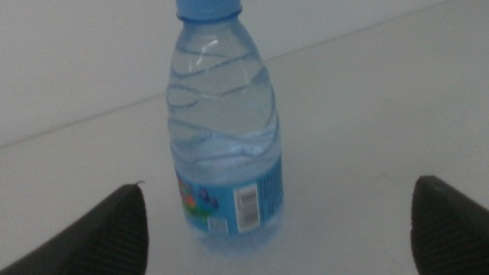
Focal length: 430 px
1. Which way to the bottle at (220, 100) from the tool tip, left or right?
Left
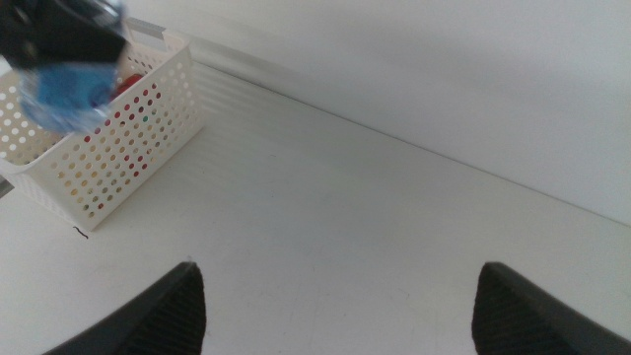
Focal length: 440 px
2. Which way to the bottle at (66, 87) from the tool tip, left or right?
Left
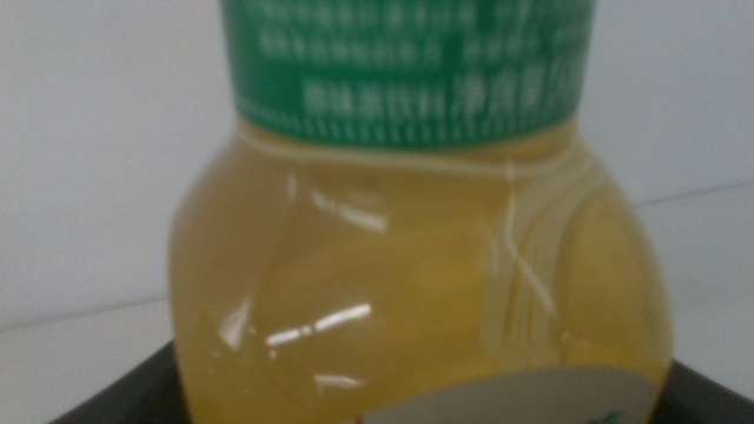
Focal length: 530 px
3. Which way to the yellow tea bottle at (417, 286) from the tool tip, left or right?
Right
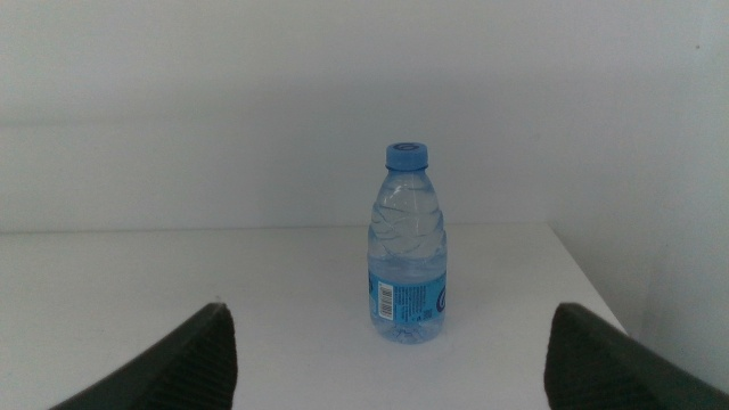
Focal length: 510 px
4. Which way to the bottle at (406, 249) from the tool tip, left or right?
Right
